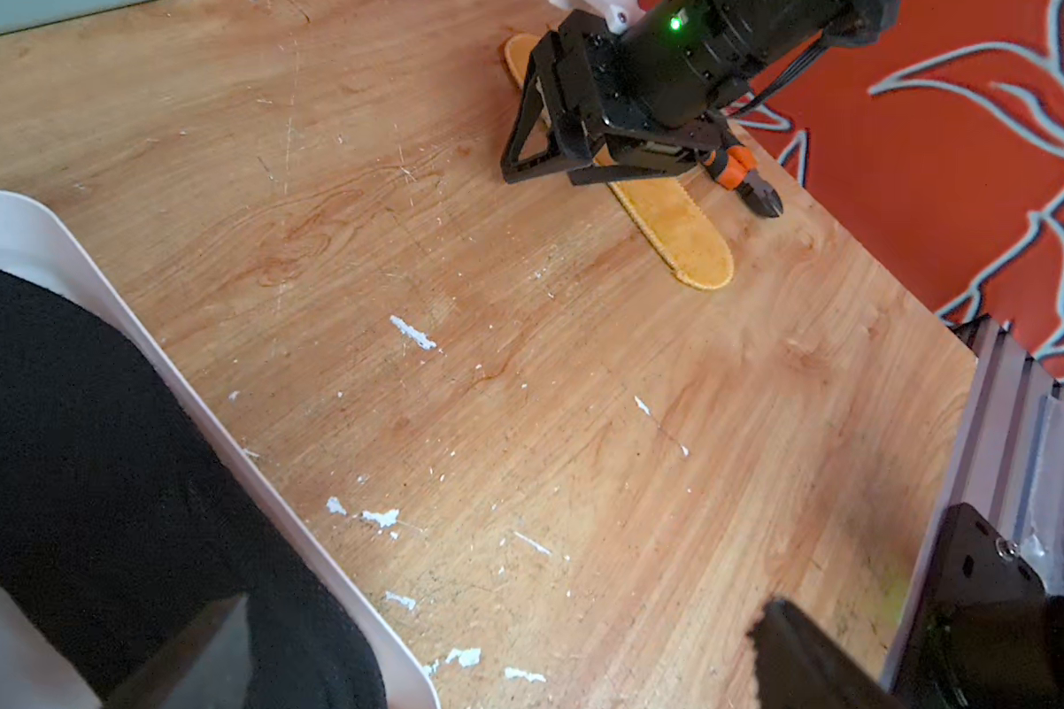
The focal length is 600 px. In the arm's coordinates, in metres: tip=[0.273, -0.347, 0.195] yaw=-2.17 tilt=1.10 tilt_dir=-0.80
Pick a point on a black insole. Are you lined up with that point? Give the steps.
Black insole: pixel (27, 438)
Where the gripper would land if it went straight down: (345, 678)
Offset right in the picture ≈ -0.117 m
Offset up in the picture ≈ 0.064 m
Picture right, in the arm's axes = (cos(yaw), sin(yaw)) = (cos(-2.17), sin(-2.17)) = (-0.564, -0.826)
Picture up, in the arm's axes = (-sin(yaw), cos(yaw)) = (0.826, -0.564)
Move = offset right · picture right + offset up · picture up = -0.117 · (-0.564, -0.826) + 0.064 · (0.826, -0.564) = (0.119, 0.061) m
Goal = tip + move = (0.273, -0.347) + (0.119, 0.061) = (0.392, -0.286) m
Length of the move = √(0.119² + 0.061²) = 0.134 m
Lined up (within 0.02 m)? 0.134 ≥ 0.02, so no
